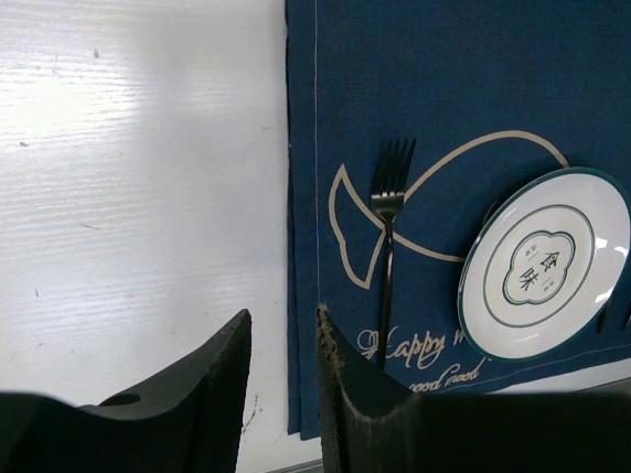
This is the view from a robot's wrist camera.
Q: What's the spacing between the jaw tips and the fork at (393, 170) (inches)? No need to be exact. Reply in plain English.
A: Distance from the claw tips to the fork at (393, 170) is estimated at 8 inches.
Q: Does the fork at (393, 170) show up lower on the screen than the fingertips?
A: No.
